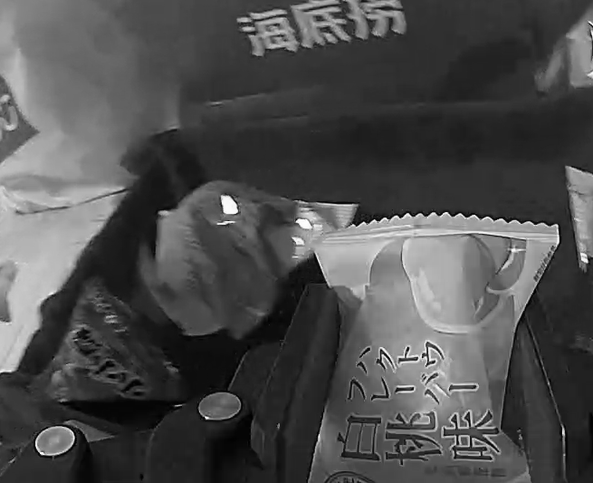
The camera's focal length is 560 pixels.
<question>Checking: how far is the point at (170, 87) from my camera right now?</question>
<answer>15.2 inches</answer>
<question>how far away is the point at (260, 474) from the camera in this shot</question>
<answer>3.0 inches</answer>
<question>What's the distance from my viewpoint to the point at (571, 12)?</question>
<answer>12.8 inches</answer>
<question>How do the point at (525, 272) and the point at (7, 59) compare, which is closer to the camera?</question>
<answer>The point at (525, 272)</answer>
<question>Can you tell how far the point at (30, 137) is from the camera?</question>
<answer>14.6 inches</answer>
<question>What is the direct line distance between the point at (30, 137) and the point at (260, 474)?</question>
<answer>14.4 inches</answer>
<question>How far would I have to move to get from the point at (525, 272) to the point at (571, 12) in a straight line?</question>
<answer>12.2 inches</answer>
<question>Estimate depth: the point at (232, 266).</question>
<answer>9.5 inches</answer>
